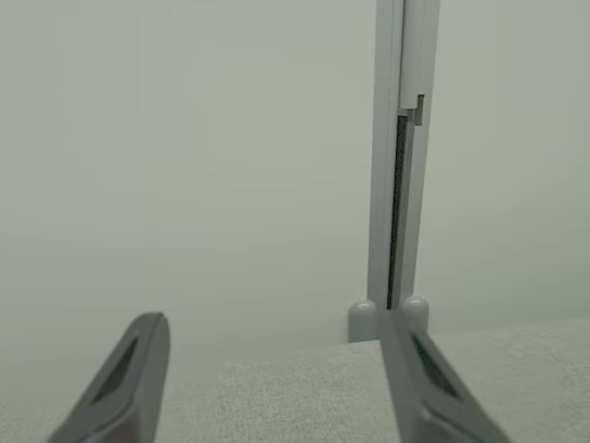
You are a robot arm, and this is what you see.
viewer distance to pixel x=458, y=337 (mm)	407
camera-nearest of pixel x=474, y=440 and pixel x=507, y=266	pixel x=474, y=440
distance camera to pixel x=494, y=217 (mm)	720
